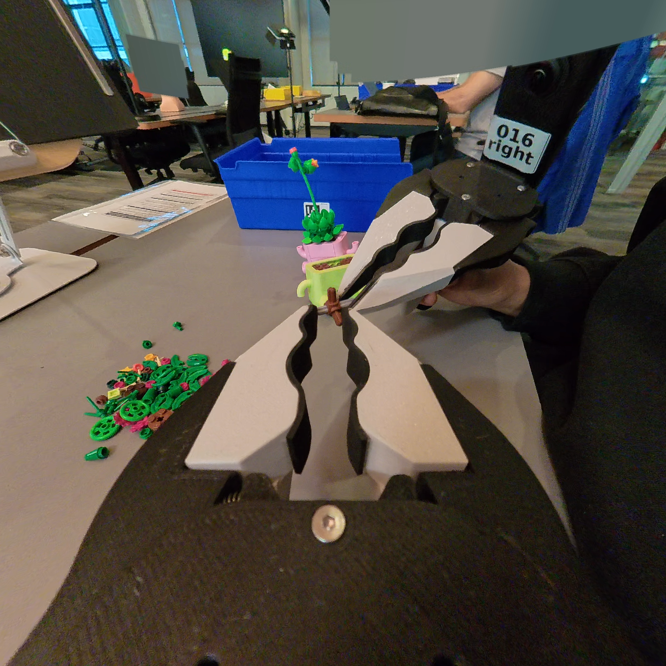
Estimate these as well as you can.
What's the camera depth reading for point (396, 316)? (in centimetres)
By my estimate, point (396, 316) is 30.0 cm from the camera.
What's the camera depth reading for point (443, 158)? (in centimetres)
By my estimate, point (443, 158) is 136.4 cm from the camera.
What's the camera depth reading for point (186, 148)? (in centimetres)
By my estimate, point (186, 148) is 232.9 cm from the camera.
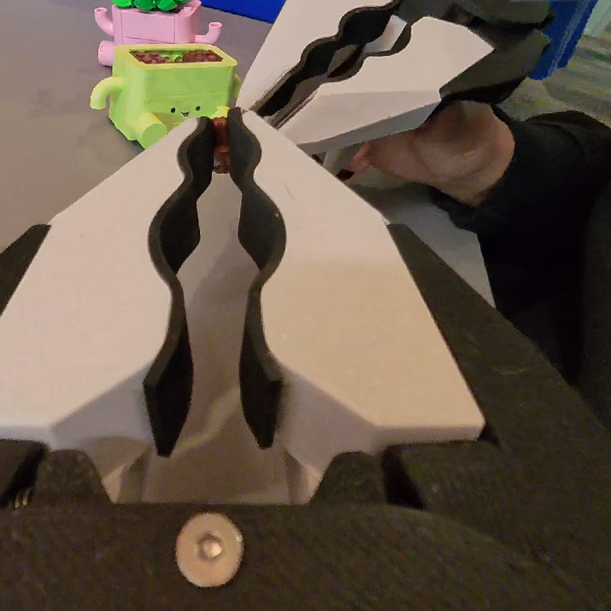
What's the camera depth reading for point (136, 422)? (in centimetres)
By my estimate, point (136, 422) is 7.2 cm from the camera.
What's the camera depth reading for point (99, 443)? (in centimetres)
By my estimate, point (99, 443) is 6.9 cm from the camera.
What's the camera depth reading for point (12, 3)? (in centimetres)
By my estimate, point (12, 3) is 32.4 cm from the camera.
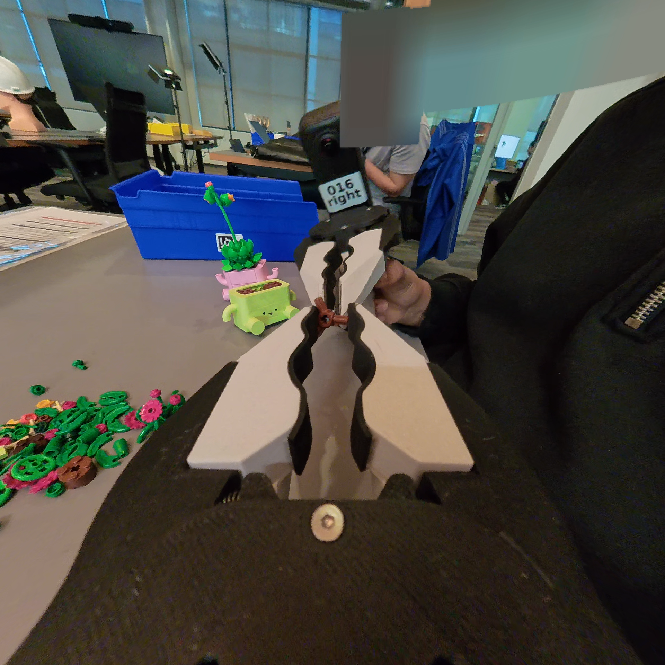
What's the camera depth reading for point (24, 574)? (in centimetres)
By my estimate, point (24, 574) is 13.6 cm from the camera.
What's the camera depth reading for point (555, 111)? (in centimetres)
By my estimate, point (555, 111) is 225.5 cm from the camera.
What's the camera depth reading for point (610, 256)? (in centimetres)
By my estimate, point (610, 256) is 16.4 cm from the camera.
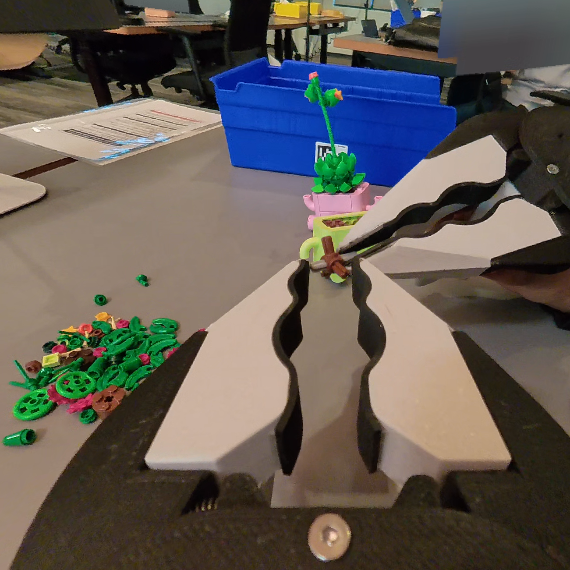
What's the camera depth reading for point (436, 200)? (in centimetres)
By my estimate, point (436, 200) is 15.5 cm from the camera.
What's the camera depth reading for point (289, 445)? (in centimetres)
By my estimate, point (289, 445) is 7.4 cm from the camera.
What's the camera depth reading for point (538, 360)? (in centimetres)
By my estimate, point (538, 360) is 22.4 cm from the camera.
